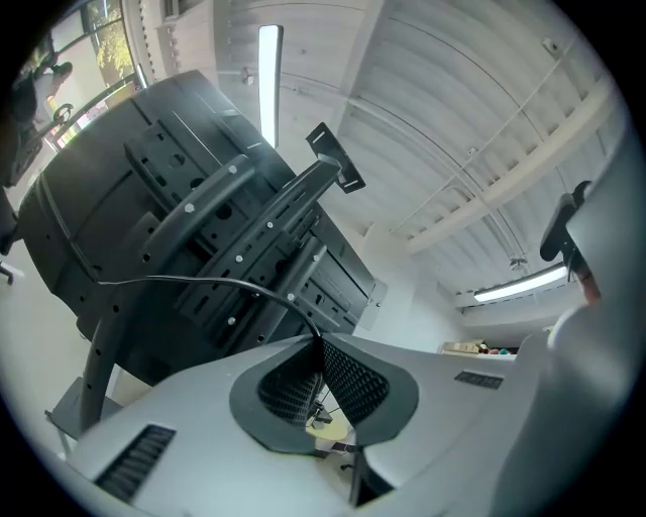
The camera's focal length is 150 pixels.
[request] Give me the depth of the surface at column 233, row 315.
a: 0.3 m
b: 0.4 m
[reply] a
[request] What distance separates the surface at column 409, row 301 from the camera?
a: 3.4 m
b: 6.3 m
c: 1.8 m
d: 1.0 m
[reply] c
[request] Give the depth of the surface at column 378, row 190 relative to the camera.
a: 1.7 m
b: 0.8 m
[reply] a
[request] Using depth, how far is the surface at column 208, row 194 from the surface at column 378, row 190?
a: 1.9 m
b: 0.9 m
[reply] a
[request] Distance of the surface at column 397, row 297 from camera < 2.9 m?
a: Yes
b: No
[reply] a
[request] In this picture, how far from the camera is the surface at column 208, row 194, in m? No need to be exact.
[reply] 0.2 m.
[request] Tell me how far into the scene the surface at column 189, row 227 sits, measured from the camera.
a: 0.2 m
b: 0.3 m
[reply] a
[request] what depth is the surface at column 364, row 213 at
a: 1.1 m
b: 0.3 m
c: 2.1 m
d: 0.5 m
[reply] c
